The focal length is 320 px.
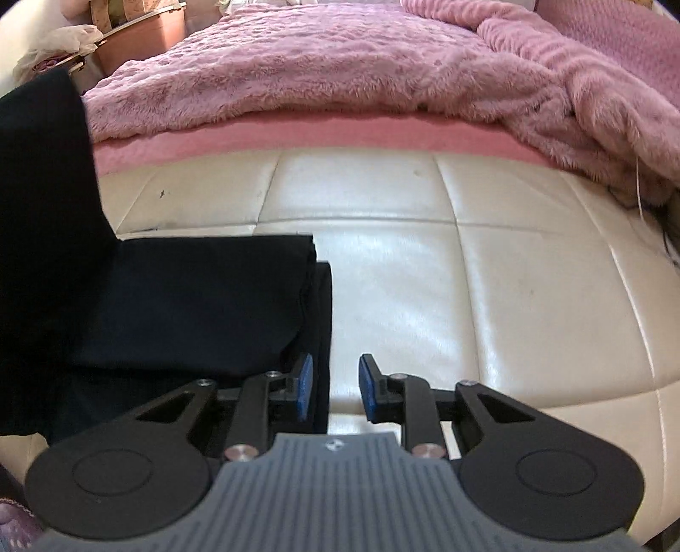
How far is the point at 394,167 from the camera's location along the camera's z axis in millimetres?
346

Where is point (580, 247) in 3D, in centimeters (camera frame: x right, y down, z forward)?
(25.8, -4.1, 26.3)

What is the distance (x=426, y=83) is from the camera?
1.222 ft

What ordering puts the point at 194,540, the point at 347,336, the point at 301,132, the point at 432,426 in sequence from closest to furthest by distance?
the point at 194,540 < the point at 432,426 < the point at 347,336 < the point at 301,132

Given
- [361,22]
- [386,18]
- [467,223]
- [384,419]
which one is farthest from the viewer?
[386,18]

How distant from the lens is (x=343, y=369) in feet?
0.697

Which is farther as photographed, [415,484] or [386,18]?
[386,18]

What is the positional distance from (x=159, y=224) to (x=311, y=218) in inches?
6.96

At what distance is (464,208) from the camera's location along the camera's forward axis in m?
0.299

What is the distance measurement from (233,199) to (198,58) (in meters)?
0.339

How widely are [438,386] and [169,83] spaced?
1.857ft

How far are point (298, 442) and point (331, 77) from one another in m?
0.461

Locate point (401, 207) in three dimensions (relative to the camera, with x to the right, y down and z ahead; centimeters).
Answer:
(6.4, -7.8, 30.4)

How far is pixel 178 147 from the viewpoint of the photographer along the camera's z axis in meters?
0.423

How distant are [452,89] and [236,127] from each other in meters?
0.322

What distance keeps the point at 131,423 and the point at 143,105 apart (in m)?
0.567

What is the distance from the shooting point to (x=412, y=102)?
1.321ft

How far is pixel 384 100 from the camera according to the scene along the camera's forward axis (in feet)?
1.324

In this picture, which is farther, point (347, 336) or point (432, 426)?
point (347, 336)

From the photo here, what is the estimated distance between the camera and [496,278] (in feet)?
0.811

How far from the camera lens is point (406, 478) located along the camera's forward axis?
0.048 m

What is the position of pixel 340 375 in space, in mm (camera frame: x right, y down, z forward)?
(2, 61, 210)
